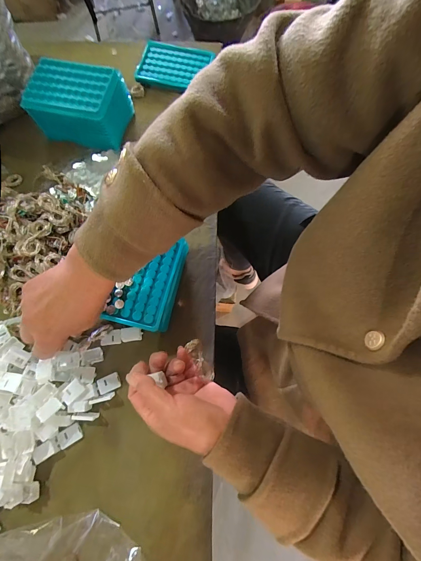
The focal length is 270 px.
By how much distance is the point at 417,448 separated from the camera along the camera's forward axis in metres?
0.17

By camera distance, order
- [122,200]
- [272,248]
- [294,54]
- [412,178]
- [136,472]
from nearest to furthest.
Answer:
[412,178]
[294,54]
[122,200]
[136,472]
[272,248]

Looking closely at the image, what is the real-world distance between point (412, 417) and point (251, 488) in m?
0.14

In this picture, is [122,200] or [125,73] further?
[125,73]

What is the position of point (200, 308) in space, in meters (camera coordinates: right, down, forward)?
(-0.013, 0.039, 0.373)

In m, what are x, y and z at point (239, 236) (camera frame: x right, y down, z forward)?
(0.059, -0.088, 0.543)

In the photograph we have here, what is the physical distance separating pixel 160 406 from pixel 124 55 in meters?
0.62

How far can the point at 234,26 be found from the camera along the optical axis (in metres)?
1.43

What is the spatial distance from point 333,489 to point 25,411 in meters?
0.32

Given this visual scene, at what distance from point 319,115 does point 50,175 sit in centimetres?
41.4

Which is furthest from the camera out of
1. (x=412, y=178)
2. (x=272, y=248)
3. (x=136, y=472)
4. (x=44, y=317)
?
(x=272, y=248)

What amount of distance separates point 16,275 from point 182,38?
1904mm

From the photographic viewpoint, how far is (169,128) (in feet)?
0.71

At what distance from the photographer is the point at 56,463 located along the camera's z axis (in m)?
0.32

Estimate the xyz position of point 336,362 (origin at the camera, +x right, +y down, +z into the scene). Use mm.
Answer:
(103, 68, 221)

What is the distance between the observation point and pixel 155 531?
0.29 m

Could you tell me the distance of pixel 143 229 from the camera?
24.0 cm

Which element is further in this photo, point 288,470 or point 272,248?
point 272,248

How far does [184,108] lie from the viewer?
0.671 ft

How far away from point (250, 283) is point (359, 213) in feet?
2.34

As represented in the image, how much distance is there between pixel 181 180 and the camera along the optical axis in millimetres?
230

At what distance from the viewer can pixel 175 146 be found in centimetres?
21.6

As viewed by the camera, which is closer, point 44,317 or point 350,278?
point 350,278
